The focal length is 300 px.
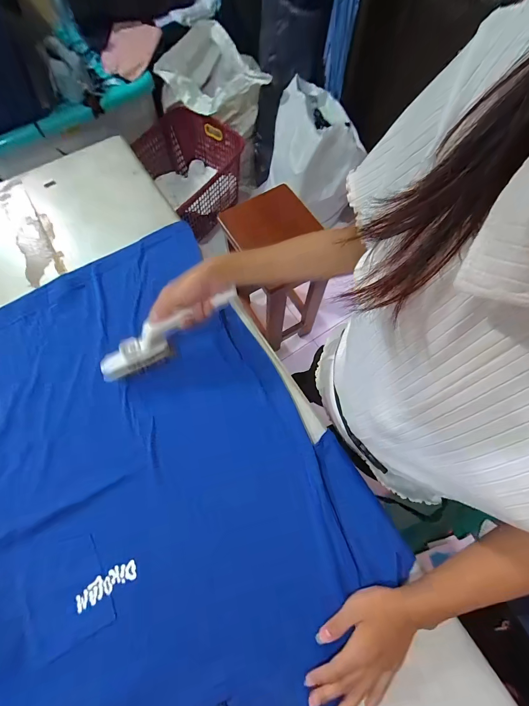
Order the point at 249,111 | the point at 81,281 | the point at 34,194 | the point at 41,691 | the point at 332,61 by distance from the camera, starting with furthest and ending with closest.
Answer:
the point at 249,111 → the point at 332,61 → the point at 34,194 → the point at 81,281 → the point at 41,691

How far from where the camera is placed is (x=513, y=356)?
16.8cm

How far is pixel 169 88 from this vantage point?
1.298 metres

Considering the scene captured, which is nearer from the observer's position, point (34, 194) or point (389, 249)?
point (389, 249)

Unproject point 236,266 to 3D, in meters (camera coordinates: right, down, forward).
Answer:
(-0.037, -0.113, 0.388)

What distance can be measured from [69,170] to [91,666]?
765mm

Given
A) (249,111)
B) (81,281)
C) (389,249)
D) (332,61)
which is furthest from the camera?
(249,111)

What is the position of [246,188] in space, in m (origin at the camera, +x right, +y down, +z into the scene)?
(-0.095, -0.878, 1.575)

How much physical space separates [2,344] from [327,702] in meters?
0.627

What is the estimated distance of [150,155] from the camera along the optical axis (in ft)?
4.577

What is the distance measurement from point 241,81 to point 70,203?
3.419 feet

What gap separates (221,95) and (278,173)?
365mm

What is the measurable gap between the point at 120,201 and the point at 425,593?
0.763m

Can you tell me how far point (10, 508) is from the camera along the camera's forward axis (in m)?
0.383

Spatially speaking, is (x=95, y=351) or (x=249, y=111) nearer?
(x=95, y=351)

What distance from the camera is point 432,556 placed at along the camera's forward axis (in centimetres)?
67.5

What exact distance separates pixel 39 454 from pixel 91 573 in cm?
17.0

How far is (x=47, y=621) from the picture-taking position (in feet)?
1.143

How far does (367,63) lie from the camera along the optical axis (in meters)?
1.099

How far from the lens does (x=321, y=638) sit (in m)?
0.337

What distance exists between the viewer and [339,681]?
31.4 centimetres

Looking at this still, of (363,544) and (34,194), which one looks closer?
(363,544)

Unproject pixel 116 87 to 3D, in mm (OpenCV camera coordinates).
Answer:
(-616, -1107, 1232)
